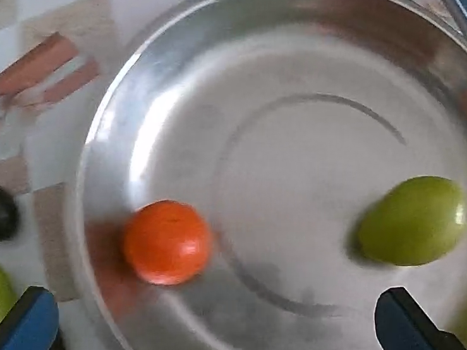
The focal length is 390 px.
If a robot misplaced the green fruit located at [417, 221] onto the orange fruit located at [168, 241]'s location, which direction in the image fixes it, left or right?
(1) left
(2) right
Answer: (2) right
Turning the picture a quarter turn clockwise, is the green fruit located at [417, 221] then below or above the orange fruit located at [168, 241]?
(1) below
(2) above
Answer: (1) below
